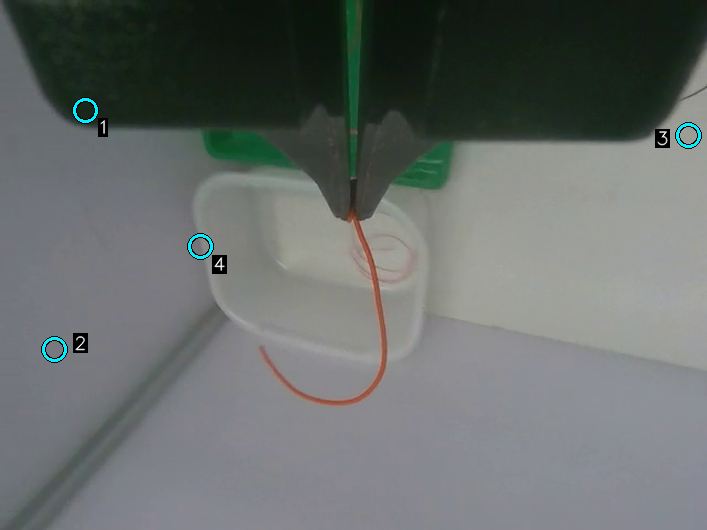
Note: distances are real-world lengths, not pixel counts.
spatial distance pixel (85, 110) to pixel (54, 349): 23.0 inches
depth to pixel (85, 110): 1.3 inches
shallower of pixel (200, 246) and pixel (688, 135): pixel (688, 135)
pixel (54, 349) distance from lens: 20.1 inches
